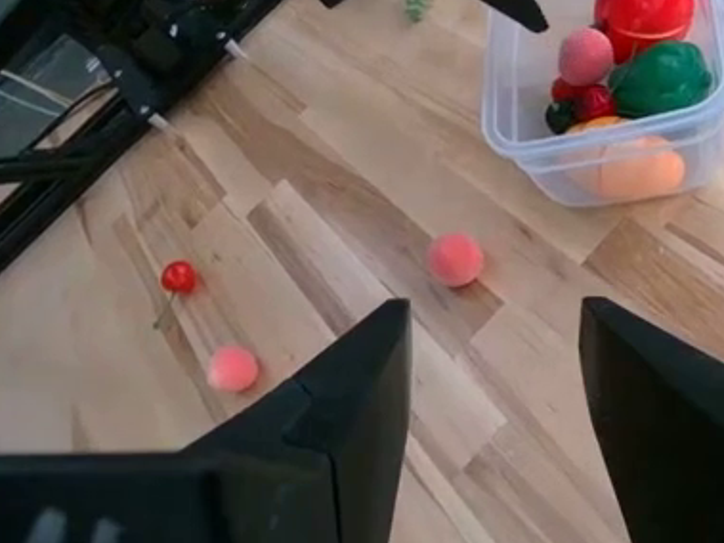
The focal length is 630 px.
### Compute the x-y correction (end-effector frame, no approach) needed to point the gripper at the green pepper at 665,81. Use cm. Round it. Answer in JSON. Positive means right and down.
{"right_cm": 11, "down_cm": -1}

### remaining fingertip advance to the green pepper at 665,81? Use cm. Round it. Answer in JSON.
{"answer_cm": 24}

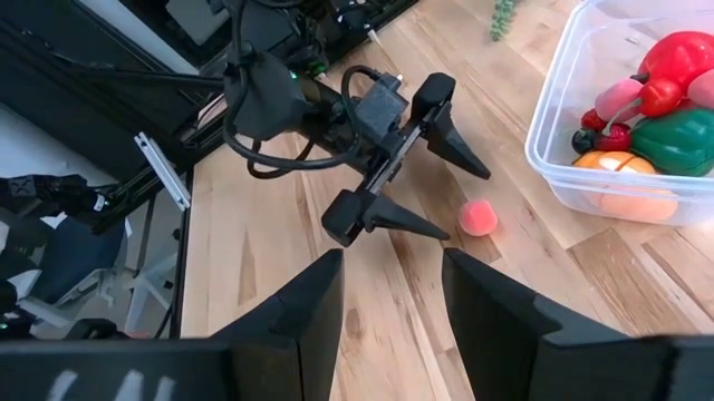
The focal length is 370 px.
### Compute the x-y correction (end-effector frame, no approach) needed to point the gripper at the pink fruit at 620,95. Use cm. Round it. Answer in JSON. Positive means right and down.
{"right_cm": 19, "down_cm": -3}

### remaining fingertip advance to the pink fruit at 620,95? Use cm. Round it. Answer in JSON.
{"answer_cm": 19}

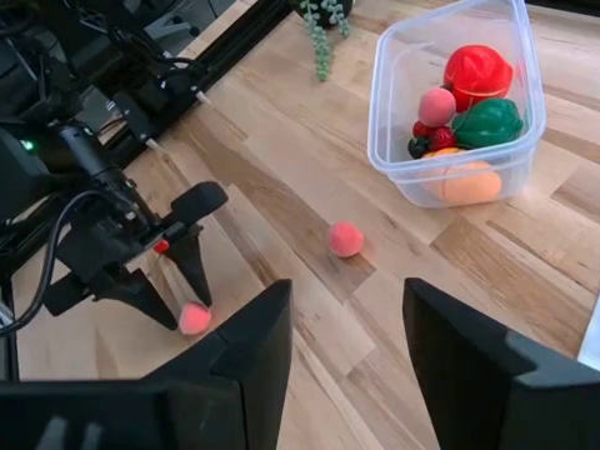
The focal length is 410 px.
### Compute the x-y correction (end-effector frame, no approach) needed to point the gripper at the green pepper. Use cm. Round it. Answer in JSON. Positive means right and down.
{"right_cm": 13, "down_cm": -2}

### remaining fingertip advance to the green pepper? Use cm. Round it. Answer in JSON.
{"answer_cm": 24}

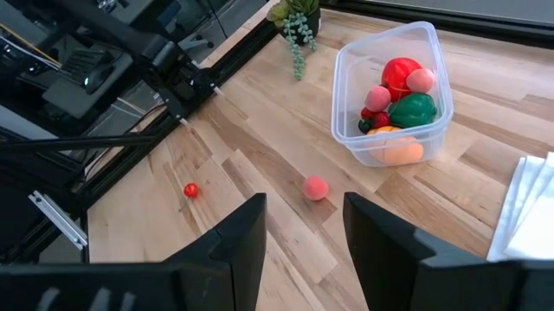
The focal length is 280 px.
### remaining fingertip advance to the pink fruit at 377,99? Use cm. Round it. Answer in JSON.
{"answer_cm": 27}

